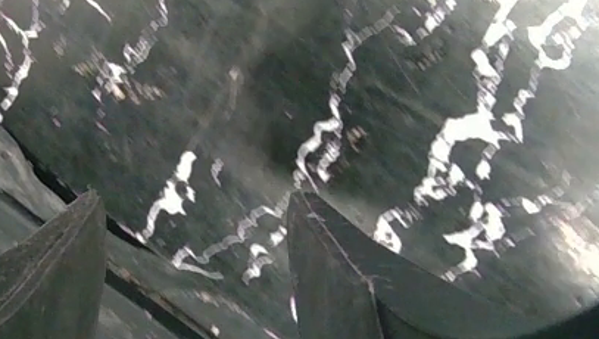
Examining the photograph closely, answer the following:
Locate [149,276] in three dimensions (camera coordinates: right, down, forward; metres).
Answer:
(-0.063, 0.044, 0.262)

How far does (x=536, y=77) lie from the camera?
20.7cm

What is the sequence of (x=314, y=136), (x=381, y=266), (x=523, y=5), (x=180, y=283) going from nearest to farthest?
(x=381, y=266)
(x=523, y=5)
(x=314, y=136)
(x=180, y=283)

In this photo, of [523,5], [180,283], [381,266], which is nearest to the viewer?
[381,266]

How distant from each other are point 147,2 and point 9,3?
0.061m

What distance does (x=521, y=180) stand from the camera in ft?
0.712

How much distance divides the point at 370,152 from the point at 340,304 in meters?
0.132

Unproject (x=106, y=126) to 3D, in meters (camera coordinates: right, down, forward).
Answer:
(-0.076, -0.017, 0.243)

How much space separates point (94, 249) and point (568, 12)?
0.509ft

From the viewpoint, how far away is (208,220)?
245 mm

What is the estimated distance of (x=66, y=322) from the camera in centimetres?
10.2

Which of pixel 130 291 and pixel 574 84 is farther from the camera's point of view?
pixel 130 291

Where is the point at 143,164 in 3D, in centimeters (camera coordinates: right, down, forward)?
(-6.1, -0.2, 24.4)

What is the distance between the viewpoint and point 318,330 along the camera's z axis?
0.113 metres

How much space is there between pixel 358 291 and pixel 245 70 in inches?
5.82

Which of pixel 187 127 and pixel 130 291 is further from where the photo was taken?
pixel 130 291

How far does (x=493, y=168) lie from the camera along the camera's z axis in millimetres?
218

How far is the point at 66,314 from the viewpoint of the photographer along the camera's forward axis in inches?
4.01

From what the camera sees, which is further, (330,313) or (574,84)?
(574,84)

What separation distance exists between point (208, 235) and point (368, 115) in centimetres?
7.7

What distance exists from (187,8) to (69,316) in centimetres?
14.5

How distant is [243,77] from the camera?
226 mm

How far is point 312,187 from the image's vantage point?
0.762 ft
